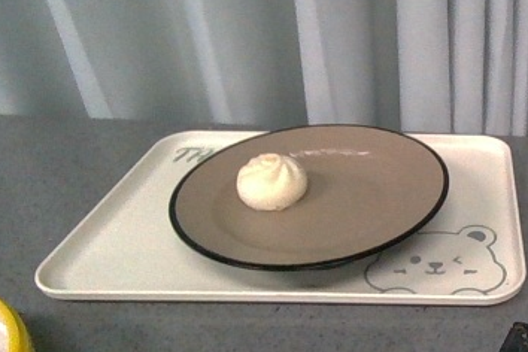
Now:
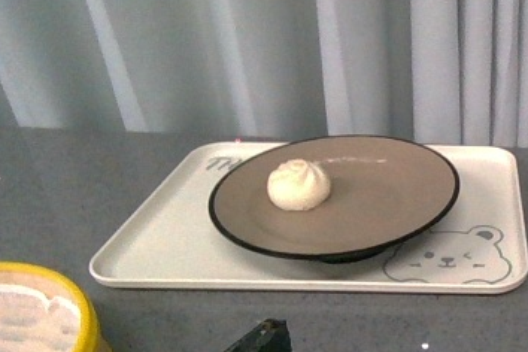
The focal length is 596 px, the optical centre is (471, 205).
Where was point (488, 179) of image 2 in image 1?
[481, 172]
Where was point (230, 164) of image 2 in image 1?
[200, 156]
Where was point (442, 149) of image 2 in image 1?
[431, 139]
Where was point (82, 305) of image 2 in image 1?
[13, 330]
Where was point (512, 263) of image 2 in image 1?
[506, 269]
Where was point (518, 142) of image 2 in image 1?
[513, 129]
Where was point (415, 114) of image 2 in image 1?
[401, 100]
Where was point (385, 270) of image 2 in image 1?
[367, 278]
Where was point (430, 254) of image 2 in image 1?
[416, 258]
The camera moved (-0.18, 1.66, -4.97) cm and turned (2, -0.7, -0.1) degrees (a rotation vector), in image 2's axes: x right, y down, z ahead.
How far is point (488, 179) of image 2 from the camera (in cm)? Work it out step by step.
Match in image 1: (481, 172)
Lens distortion: small
Corrected for the turn = (481, 172) rotated by (-2, 0.7, 0.1) degrees = (488, 193)
Shift in y = 193 - 179 = 14 px
Pixels from centre = 193 - 205 = -12 px
Depth = (focal length * move down - pixels from centre * move ahead) / shift = (596 * 1.66 - (-12) * (-4.97)) / 14 = (989.36 - 59.64) / 14 = 929.72 / 14 = 66.4 cm
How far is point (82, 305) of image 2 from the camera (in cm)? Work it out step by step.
Match in image 1: (13, 330)
Lens distortion: too large to triangulate
Depth by eye ≈ 37.8 cm
